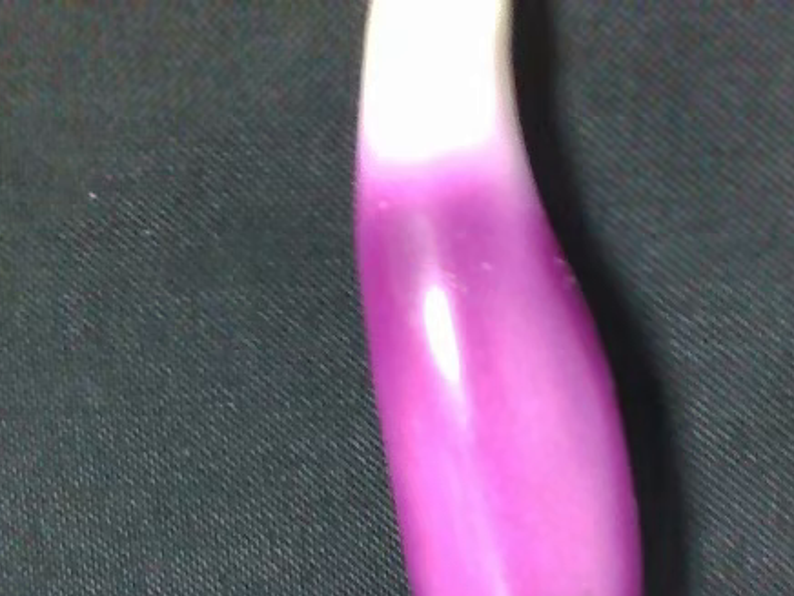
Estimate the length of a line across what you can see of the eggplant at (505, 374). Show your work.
Physical size ≈ 4.7 cm
Edge pixels: (375, 398), (602, 357)
Apparent size = sqrt((602 - 375)^2 + (398 - 357)^2) = 231 px
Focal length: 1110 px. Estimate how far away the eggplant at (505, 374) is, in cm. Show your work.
Depth = focal length * physical size / apparent size = 1110 * 4.7 / 231 = 22.6 cm
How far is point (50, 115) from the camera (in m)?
0.268
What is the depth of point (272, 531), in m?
0.270
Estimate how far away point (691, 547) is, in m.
0.263
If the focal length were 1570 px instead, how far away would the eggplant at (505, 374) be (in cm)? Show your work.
Depth = focal length * physical size / apparent size = 1570 * 4.7 / 231 = 31.9 cm
